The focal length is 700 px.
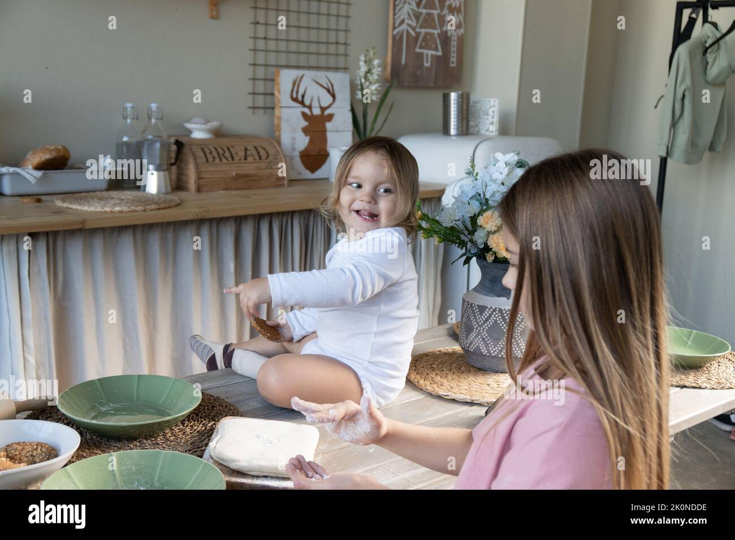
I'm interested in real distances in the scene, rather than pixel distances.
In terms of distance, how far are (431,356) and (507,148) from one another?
63.3 inches

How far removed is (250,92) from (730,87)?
2.41 metres

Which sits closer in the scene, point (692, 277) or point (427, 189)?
point (427, 189)

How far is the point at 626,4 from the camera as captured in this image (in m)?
3.98

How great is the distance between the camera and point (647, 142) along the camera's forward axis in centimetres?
394

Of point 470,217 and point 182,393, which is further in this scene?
point 470,217

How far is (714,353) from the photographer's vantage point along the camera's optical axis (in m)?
1.53

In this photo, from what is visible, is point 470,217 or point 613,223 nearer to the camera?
point 613,223

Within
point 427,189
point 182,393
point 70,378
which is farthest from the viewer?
point 427,189

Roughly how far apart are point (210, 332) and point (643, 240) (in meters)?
1.92

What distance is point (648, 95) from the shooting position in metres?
3.91

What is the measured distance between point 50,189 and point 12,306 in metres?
0.50

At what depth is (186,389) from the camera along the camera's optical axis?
1.16 m

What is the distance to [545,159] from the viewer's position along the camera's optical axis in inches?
33.0

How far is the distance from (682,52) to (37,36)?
2.60 m

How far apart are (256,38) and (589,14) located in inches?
71.4

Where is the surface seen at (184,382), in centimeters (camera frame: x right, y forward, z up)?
(-30, 116, -19)

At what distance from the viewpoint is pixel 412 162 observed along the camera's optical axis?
151 centimetres

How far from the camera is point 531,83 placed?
346 centimetres

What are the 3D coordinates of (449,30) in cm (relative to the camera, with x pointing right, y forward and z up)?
(40, 344, 118)

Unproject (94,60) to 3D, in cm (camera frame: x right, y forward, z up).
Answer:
(-95, 245, 73)

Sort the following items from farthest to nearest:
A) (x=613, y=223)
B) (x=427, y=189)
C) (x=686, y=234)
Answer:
(x=686, y=234) → (x=427, y=189) → (x=613, y=223)

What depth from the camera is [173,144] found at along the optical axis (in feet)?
8.27
